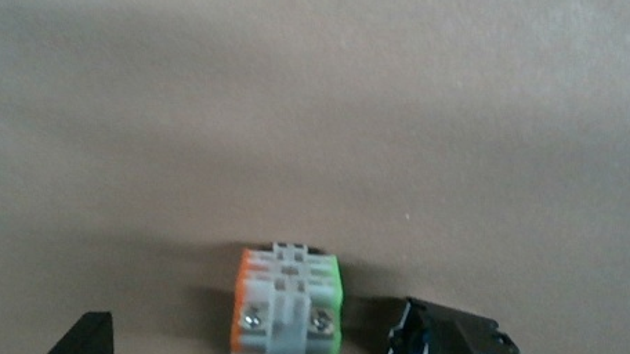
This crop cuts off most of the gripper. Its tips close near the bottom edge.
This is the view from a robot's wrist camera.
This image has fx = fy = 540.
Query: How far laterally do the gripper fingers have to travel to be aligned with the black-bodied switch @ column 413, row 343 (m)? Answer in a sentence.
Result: Taken left-right from the claw, the black-bodied switch @ column 413, row 343 is located 0.043 m right.
